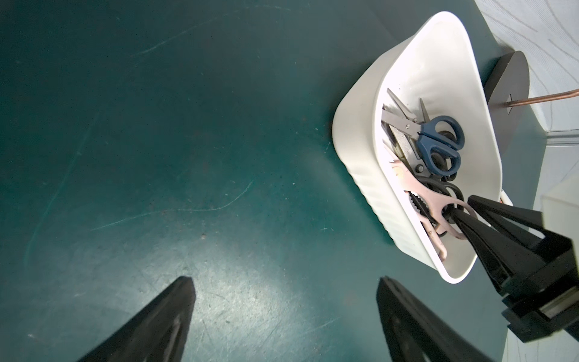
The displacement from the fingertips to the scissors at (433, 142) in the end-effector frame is 16.2 cm right, 1.8 cm up and 15.3 cm forward.
